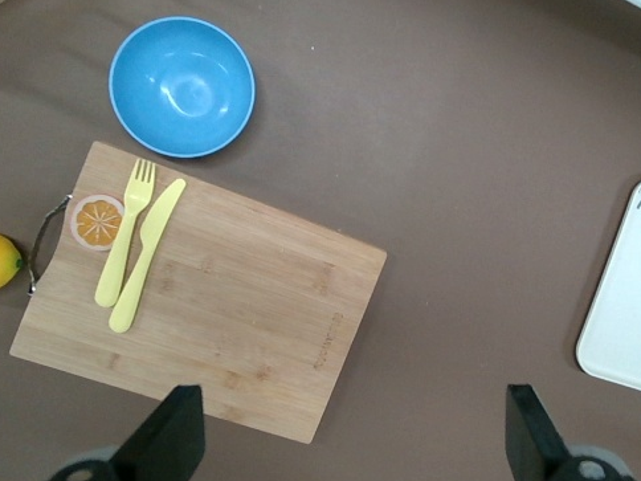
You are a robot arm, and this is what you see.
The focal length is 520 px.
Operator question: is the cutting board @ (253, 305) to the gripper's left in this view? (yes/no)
yes

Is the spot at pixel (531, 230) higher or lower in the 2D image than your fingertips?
Higher.

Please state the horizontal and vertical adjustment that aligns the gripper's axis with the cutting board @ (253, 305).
139 millimeters to the left / 87 millimeters down.

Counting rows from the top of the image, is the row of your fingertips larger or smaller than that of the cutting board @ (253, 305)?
Larger.

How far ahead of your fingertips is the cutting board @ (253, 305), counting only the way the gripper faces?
Approximately 394 millimeters.

